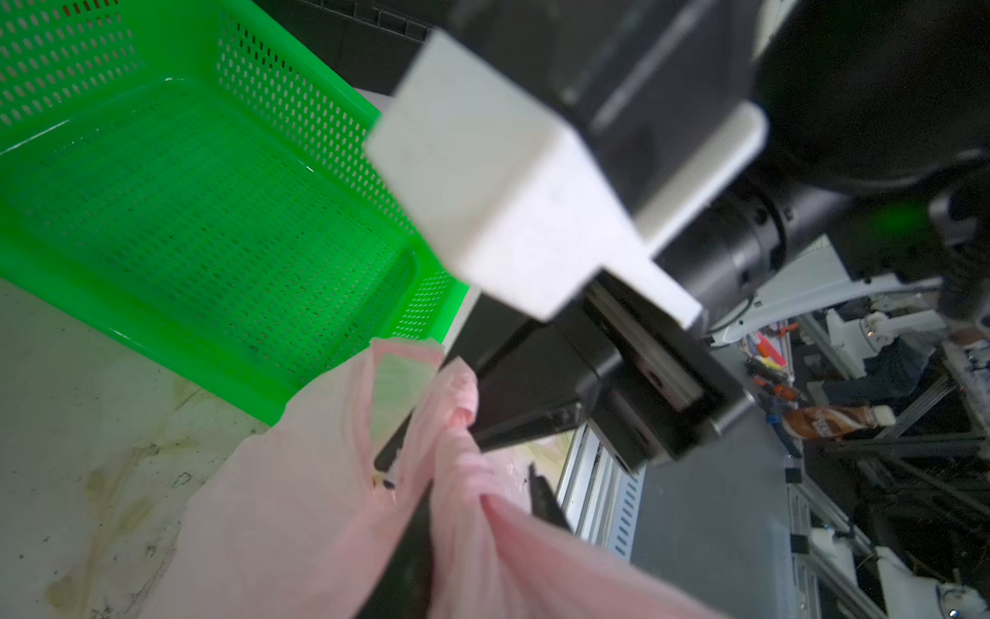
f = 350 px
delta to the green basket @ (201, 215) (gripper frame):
Left by 25.9 cm, up by 1.1 cm, forward by 25.1 cm
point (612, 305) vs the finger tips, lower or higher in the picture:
Higher
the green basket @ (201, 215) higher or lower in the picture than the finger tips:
Higher
